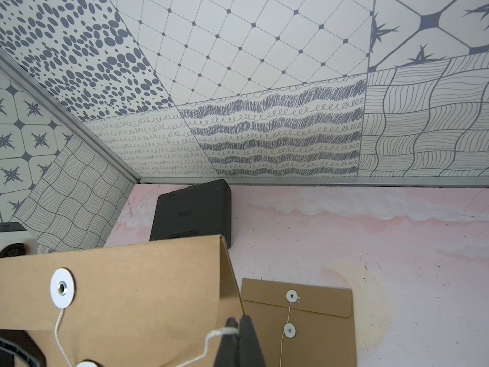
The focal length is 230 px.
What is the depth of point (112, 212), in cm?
87.1
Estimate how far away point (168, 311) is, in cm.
12.2
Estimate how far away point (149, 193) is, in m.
0.848
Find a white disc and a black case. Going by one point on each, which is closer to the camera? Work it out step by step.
White disc: at (62, 284), depth ≈ 15.2 cm
Black case: at (194, 210), depth ≈ 63.7 cm
Depths: 15.2 < 63.7
Answer: white disc
